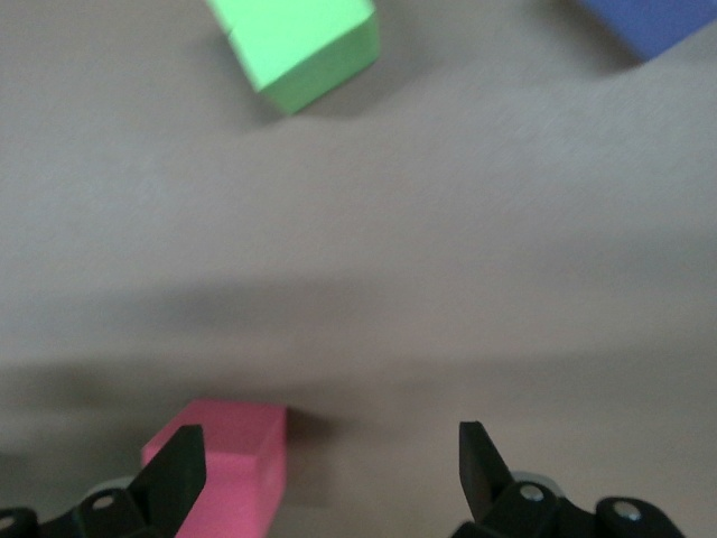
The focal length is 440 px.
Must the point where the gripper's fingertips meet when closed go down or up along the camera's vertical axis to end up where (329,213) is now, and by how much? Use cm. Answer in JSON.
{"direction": "up", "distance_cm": 9.3}

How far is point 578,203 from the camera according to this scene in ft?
0.798

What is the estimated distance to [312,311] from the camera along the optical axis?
10.39 inches

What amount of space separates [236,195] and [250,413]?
13.1 centimetres

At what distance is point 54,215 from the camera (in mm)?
270

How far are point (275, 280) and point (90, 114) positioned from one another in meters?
0.150

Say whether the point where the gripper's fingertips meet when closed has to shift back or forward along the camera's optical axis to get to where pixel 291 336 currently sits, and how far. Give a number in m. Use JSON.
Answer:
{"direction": "forward", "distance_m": 0.103}

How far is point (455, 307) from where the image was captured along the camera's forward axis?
25.7 cm

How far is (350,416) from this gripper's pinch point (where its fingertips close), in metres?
0.111

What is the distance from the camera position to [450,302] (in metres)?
0.256

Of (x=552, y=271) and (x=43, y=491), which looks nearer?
(x=552, y=271)

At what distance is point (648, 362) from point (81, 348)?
352mm

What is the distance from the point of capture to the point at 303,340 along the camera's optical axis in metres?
0.267

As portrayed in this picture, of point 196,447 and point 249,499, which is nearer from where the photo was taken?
point 196,447

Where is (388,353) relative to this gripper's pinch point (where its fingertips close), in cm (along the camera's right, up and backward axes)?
(2.7, 1.0, -10.0)

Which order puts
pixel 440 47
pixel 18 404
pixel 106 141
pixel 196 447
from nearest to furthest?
pixel 196 447 → pixel 440 47 → pixel 106 141 → pixel 18 404

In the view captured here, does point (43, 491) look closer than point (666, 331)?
No

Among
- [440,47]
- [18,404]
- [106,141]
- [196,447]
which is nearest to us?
[196,447]

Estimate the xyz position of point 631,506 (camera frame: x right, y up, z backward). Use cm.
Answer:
(6.0, -5.2, -9.5)

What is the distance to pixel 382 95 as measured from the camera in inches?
9.63

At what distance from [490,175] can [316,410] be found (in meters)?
0.176

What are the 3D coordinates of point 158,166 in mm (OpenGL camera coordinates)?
(-122, 63, -260)

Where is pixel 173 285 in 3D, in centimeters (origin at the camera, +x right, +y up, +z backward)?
(-11.7, -0.9, -26.9)

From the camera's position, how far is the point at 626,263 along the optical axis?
0.245 meters

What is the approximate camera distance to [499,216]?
9.75 inches

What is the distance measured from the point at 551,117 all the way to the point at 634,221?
0.075 m

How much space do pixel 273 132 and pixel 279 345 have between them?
0.128m
